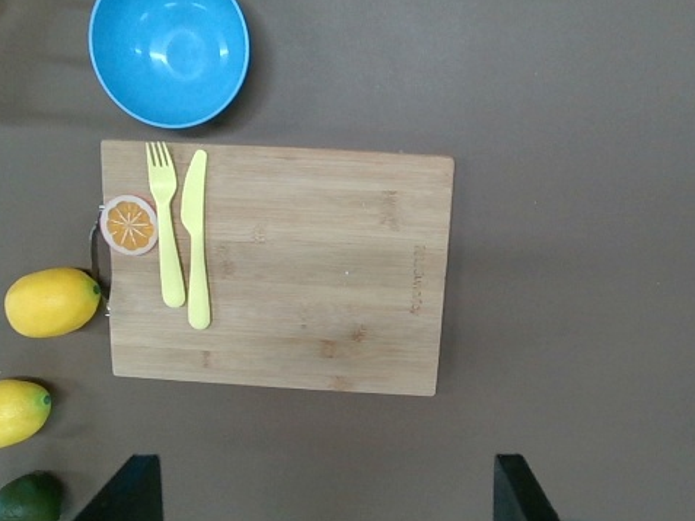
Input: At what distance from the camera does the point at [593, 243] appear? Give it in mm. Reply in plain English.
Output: The distance between the lens and the point at [593, 243] is 534mm.
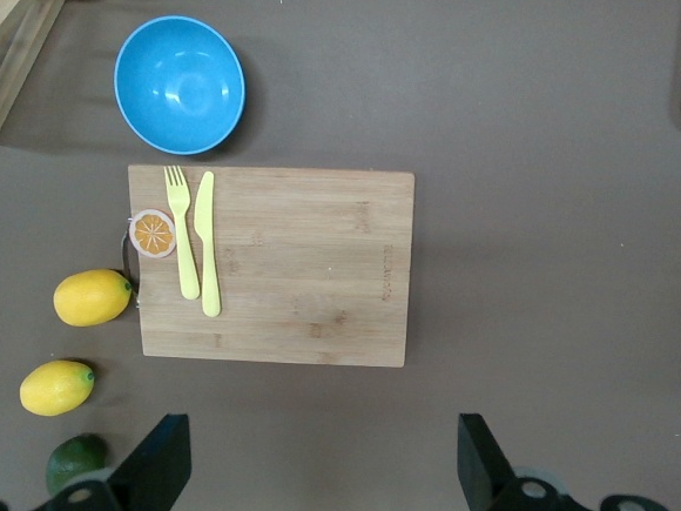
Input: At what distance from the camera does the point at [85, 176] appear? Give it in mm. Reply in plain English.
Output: The distance between the lens and the point at [85, 176] is 548mm.
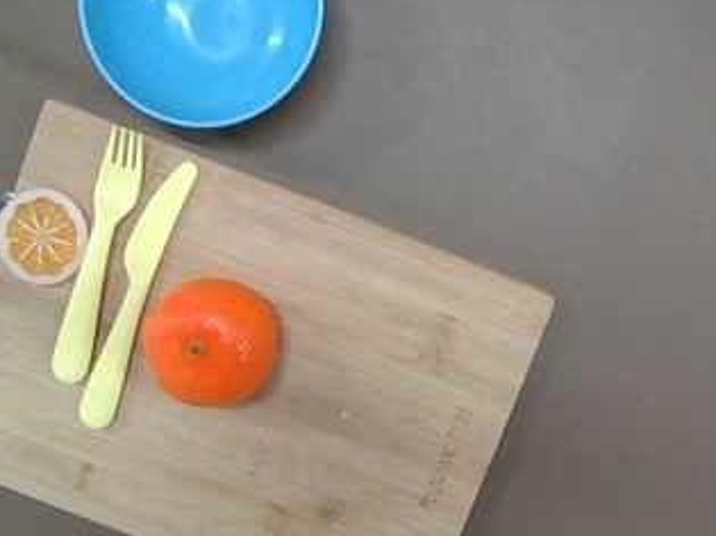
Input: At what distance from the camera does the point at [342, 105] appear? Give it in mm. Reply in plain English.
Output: The distance between the lens and the point at [342, 105] is 543mm.
